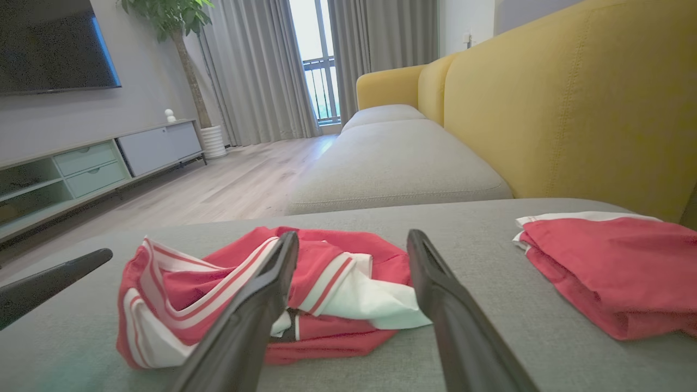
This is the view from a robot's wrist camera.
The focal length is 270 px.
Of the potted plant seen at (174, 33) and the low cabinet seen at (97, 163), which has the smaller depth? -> The low cabinet
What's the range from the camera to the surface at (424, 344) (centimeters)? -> 21.0cm
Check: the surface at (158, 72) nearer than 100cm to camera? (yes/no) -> No
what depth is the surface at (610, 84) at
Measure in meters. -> 0.426m
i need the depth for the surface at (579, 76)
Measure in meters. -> 0.443m
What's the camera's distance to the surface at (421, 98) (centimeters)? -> 229.0cm
